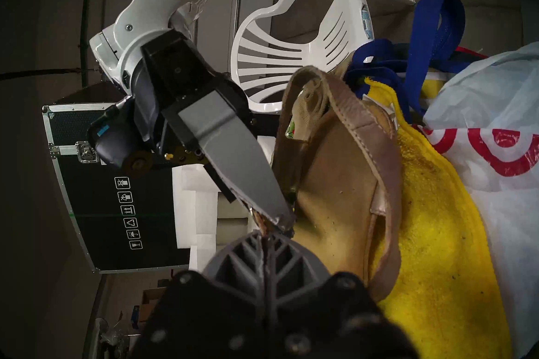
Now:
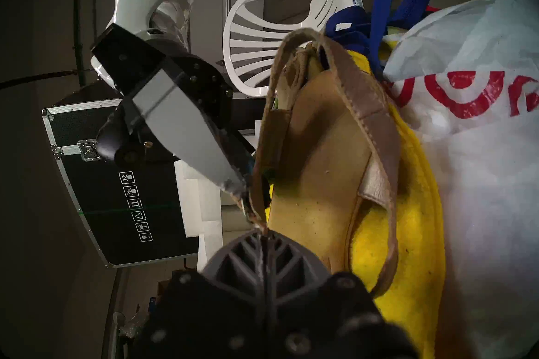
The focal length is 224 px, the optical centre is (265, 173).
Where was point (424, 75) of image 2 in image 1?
[468, 127]
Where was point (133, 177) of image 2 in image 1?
[128, 183]
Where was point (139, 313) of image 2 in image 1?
[122, 320]
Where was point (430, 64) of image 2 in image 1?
[474, 116]
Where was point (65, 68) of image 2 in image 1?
[69, 65]
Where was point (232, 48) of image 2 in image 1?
[239, 62]
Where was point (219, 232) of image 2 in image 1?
[212, 245]
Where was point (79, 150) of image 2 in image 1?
[76, 151]
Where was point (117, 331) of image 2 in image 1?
[98, 337]
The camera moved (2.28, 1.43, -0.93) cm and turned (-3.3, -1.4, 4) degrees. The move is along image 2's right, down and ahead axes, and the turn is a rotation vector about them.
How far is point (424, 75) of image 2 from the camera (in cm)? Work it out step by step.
In image 1: (468, 127)
Lens distortion: too large to triangulate
Estimated depth ≈ 10.8 cm
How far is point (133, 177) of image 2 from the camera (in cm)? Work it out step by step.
In image 1: (128, 183)
Lens distortion: too large to triangulate
Estimated depth ≈ 113.4 cm
